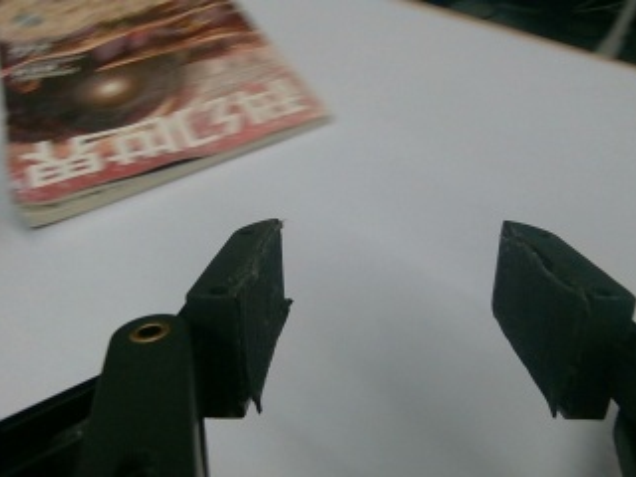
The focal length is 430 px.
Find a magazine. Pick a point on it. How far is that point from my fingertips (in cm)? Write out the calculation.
Where the fingertips would meet: at (389, 263), depth ≈ 11.2 cm
Magazine: at (144, 110), depth ≈ 30.5 cm
Ahead = object depth - fingertip depth = 30.5 - 11.2 = 19.3 cm
Right of the fingertips ≈ -15.9 cm
Down from the fingertips ≈ -9.7 cm
Distance = sqrt(ahead^2 + right^2 + down^2) = sqrt(19.3^2 + (-15.9)^2 + (-9.7)^2) = 26.8 cm
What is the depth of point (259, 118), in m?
0.299
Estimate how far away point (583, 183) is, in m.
0.269
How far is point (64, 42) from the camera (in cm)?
35.6
